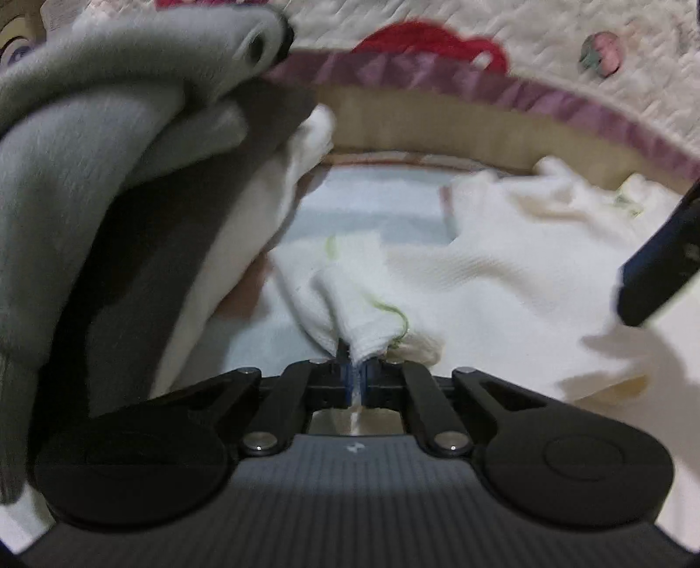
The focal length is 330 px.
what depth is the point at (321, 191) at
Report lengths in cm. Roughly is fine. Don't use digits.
thirty-three centimetres
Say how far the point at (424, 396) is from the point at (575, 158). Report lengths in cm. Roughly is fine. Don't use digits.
forty-five centimetres
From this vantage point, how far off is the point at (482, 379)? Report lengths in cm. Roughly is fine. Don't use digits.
nine centimetres
